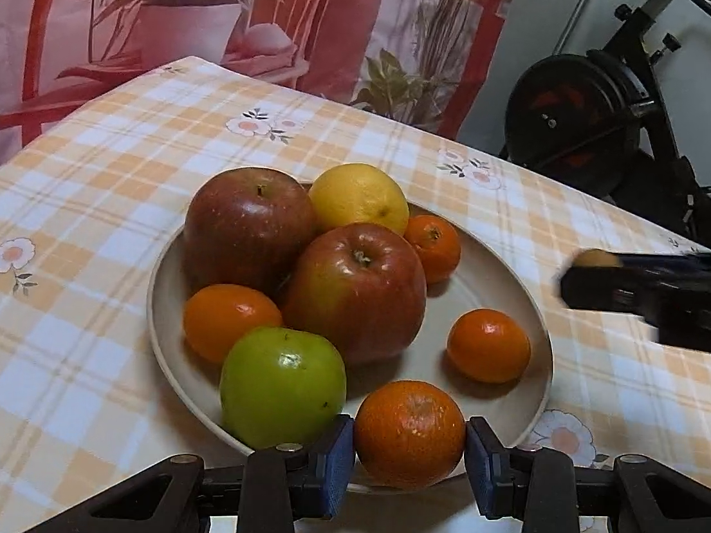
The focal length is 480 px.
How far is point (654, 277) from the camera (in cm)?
15.9
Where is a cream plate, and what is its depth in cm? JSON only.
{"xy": [482, 282], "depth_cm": 28.6}
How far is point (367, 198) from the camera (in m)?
0.236
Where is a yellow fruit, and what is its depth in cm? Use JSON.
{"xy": [347, 195], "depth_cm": 23.4}
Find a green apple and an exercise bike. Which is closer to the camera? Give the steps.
Green apple: pixel (282, 381), depth ≈ 15.5 cm
Exercise bike: pixel (579, 113), depth ≈ 128.2 cm
Comparison: 15.5 < 128.2
Closer: green apple
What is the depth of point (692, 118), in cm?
126.4
